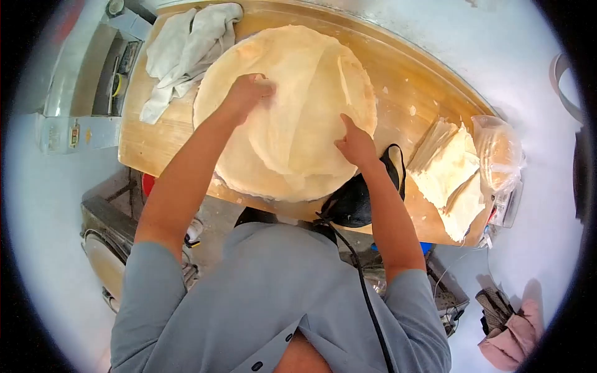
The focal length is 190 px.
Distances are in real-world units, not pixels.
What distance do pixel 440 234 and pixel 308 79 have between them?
2.827 ft

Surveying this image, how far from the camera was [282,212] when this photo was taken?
25.41 inches

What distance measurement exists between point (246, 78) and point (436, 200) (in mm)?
688

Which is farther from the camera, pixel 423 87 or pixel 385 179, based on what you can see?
pixel 423 87

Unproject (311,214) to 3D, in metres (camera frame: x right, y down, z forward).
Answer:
(0.046, 0.127, 0.628)

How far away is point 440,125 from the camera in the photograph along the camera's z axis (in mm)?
550

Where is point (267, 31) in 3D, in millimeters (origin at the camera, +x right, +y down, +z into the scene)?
(-84, -402, 417)

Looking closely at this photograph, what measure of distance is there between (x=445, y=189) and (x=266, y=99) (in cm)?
62.8

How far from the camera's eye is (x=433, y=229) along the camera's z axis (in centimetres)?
67.6

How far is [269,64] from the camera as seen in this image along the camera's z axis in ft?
1.49

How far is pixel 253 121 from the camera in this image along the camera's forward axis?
0.38m

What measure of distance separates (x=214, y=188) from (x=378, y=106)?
625 mm

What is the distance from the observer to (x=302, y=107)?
502 millimetres

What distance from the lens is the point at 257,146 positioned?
1.290 ft

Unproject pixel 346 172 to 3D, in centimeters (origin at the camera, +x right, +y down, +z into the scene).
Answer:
(13.5, -1.1, 51.9)

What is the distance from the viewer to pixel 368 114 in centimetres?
48.9

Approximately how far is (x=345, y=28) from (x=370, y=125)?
0.37 m

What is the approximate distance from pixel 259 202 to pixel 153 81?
637mm

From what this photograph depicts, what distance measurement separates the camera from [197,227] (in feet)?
4.16

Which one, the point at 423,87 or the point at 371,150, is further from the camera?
the point at 423,87
